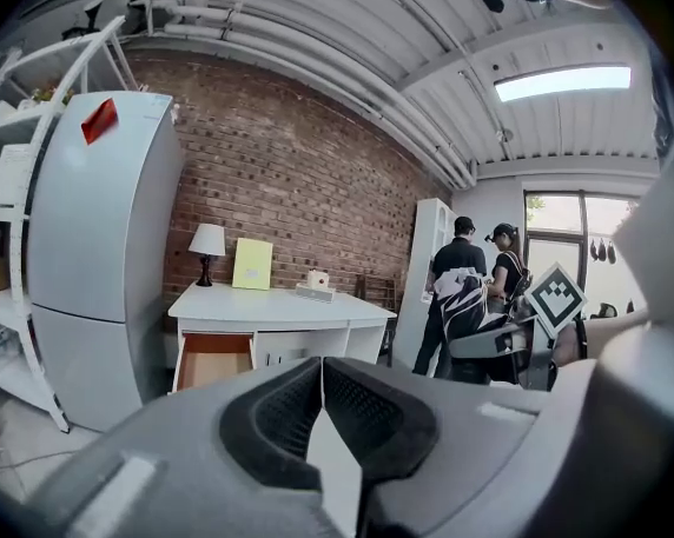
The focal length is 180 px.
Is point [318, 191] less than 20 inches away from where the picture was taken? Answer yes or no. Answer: No.
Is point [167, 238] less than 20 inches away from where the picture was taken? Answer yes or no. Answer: No.
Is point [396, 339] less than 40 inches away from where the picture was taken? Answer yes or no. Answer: No.
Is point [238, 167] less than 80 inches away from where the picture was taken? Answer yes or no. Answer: Yes.
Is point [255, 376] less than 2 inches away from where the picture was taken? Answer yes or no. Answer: No.
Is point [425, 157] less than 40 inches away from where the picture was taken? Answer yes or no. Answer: No.
